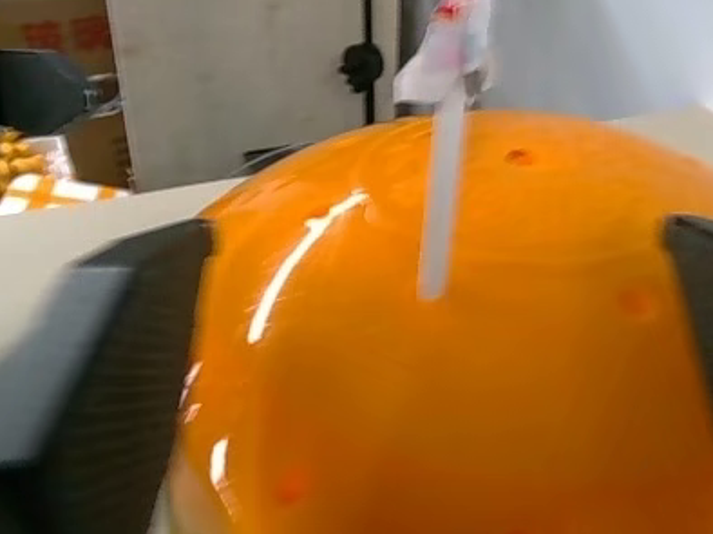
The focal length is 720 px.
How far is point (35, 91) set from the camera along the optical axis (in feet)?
0.895

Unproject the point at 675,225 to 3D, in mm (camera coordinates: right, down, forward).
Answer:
(45, -6, 97)

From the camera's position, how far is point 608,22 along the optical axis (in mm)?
874

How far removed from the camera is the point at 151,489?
0.272ft

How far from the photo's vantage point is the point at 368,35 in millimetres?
1121

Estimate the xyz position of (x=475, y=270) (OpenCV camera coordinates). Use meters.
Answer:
(0.019, 0.000, 0.114)

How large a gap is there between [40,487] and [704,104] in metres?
0.839

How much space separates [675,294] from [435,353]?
0.037m

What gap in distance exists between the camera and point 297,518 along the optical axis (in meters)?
0.105

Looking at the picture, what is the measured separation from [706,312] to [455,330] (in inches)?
1.43

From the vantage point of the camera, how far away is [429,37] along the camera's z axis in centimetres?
9.5

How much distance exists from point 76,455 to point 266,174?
0.098 metres

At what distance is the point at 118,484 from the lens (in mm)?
77

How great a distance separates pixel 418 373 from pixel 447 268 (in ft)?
0.056

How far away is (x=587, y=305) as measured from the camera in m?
0.108

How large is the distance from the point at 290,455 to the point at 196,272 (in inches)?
1.23

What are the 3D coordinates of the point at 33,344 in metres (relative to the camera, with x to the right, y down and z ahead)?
(-0.031, 0.007, 0.072)

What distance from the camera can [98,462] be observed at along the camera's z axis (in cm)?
7.3
